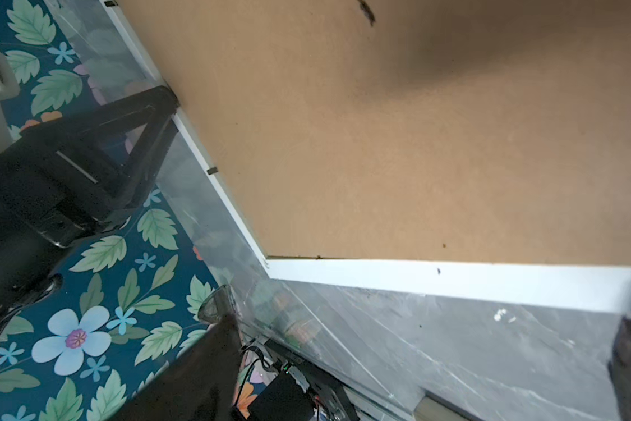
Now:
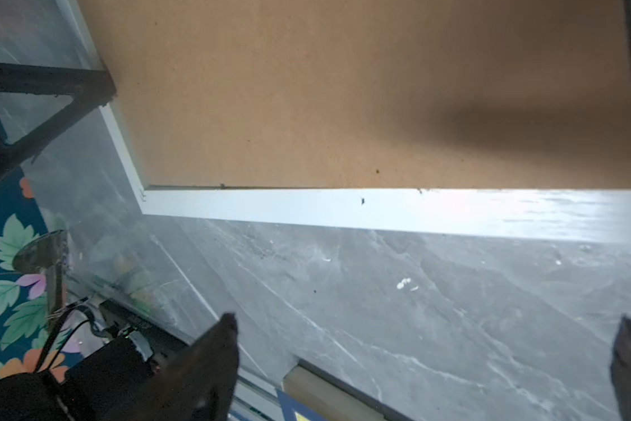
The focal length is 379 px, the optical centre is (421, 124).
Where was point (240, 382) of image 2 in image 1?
[383, 411]
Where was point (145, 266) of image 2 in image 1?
[285, 308]
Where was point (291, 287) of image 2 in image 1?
[399, 323]
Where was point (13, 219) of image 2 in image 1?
[194, 279]
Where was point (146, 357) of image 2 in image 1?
[304, 389]
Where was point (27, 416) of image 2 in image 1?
out of view
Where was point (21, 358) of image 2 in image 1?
hidden
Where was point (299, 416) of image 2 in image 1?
out of view
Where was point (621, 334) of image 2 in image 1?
on the gripper
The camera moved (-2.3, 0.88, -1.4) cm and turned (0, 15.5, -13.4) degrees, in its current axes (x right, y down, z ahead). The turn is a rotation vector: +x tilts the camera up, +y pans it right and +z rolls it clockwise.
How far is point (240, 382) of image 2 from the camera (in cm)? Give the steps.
Same point in image 1: (383, 411)
Lens distortion: small, but non-square pixels can throw off triangulation
Depth by eye ≈ 33.8 cm
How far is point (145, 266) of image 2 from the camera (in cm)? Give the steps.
Same point in image 1: (285, 308)
Lens distortion: small, but non-square pixels can throw off triangulation
Depth by eye ≈ 37.8 cm
